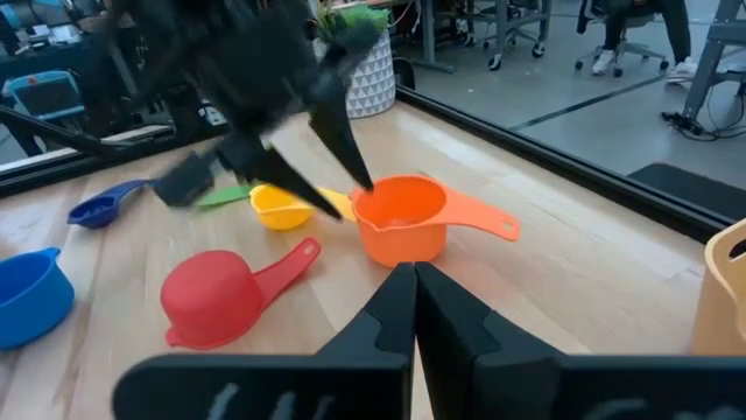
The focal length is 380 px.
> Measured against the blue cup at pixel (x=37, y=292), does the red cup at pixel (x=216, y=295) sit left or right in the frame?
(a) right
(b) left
a
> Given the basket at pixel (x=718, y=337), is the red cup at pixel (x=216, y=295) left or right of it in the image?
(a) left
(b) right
a
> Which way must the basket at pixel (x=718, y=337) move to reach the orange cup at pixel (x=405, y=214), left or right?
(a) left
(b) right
a
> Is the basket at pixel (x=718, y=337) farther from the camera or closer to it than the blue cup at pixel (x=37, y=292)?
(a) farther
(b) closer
b
